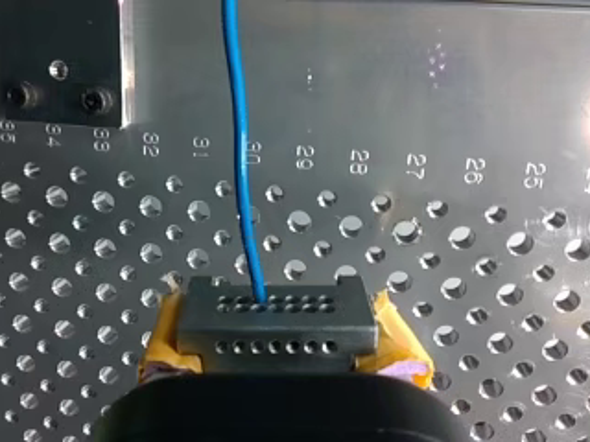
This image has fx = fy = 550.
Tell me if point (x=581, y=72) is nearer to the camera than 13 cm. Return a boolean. false
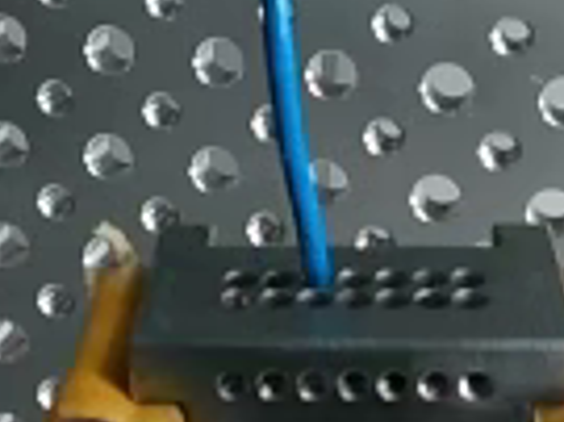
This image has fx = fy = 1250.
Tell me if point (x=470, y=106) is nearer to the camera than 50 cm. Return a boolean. true
